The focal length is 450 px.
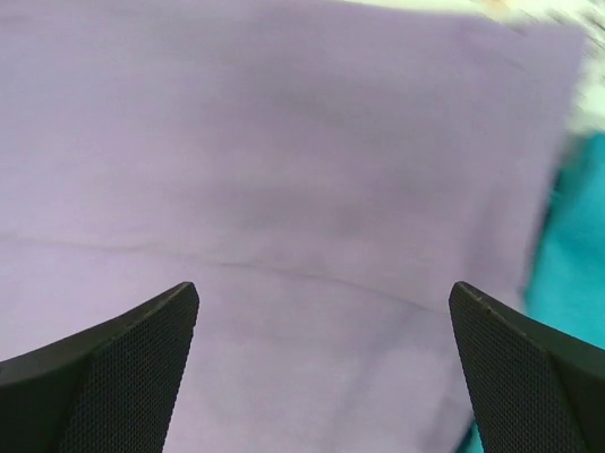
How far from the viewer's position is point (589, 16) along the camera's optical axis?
19.0 cm

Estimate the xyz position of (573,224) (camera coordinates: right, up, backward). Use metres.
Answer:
(0.118, 0.001, -0.186)

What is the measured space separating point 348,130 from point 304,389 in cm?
15.0

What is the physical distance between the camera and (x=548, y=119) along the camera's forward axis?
8.02 inches

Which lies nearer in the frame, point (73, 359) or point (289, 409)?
point (73, 359)

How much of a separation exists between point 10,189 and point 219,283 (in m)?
0.13

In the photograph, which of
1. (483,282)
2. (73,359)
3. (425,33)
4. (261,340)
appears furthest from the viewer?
(261,340)

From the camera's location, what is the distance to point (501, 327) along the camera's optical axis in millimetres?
103

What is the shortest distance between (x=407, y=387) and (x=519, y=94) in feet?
0.55

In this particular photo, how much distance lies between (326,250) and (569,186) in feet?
0.39

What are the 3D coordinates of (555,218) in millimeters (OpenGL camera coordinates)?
(117, 4, -199)

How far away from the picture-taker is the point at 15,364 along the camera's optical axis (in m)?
0.08

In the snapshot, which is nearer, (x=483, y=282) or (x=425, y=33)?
(x=425, y=33)

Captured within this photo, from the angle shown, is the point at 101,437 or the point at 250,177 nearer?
the point at 101,437

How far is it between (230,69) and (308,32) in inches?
1.65

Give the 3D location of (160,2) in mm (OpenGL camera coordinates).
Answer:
(-68, 107, -216)

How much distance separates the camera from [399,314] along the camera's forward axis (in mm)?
240

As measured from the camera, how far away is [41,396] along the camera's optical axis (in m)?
0.07

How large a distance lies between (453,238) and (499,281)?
0.110ft

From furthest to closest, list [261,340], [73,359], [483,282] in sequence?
1. [261,340]
2. [483,282]
3. [73,359]

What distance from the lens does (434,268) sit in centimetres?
23.0

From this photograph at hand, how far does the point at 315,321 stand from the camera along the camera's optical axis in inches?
9.76

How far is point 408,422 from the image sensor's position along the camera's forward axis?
0.842ft
